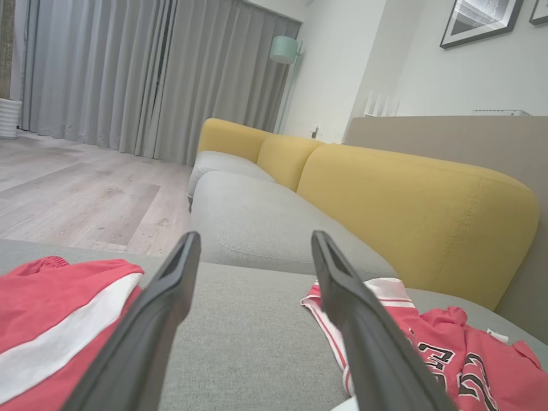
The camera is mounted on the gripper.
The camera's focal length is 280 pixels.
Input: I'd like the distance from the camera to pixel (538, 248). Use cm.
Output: 83.1
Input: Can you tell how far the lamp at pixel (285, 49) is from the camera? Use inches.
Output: 117.0
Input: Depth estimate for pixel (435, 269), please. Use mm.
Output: 789
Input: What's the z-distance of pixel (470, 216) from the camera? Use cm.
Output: 75.0
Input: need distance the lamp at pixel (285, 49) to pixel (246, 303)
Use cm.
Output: 315.1
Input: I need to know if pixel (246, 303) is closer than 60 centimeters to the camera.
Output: yep
